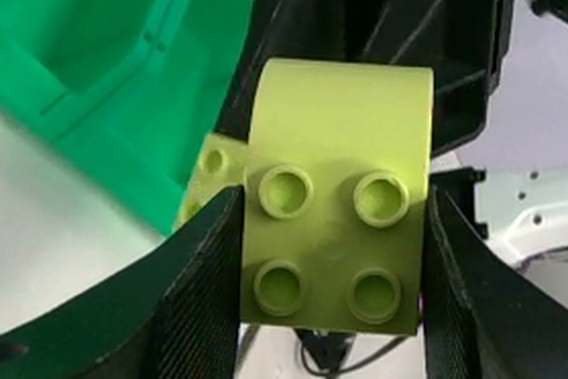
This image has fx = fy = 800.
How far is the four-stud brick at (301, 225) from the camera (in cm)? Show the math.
Actual size ≈ 4.6 cm
Opposite edges: (294, 327), (315, 59)
Size in pixels = √((315 − 294)² + (327 − 59)²) = 269 px
Depth = focal length × actual size ÷ size in pixels = 800 × 4.6 ÷ 269 = 13.7 cm
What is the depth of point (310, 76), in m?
0.141
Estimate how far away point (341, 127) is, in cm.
13.8
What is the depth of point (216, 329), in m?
0.111
